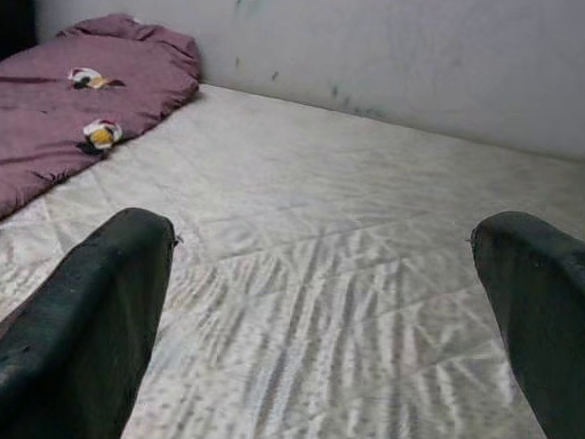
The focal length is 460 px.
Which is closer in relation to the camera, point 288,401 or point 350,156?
point 288,401

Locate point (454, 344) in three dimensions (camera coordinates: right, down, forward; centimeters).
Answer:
(21.9, 16.9, 64.0)

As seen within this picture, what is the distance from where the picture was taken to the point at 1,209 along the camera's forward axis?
0.727 metres

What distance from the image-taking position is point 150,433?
478mm

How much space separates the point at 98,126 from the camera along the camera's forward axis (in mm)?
966

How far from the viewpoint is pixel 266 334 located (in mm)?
610

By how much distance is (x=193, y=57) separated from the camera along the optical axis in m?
1.345

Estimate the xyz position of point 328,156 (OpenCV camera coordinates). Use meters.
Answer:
(0.084, -0.150, 1.088)

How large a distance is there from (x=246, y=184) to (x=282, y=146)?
21.3cm

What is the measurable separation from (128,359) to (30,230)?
753mm

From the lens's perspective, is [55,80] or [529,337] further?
[55,80]

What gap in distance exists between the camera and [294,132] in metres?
1.182

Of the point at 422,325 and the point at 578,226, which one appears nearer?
the point at 422,325

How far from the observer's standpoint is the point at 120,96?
112.9 centimetres

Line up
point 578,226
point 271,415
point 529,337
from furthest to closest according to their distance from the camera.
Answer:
point 578,226 → point 271,415 → point 529,337

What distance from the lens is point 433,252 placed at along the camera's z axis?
81.7 cm

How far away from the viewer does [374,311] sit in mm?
673

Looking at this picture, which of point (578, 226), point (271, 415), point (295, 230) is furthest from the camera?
point (578, 226)

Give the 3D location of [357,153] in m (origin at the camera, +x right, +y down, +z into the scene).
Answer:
(0.156, -0.160, 1.124)

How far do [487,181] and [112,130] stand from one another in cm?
85.2

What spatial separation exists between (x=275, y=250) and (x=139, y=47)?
0.869 metres

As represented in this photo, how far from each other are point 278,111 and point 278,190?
0.444 meters

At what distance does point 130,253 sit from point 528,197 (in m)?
1.121
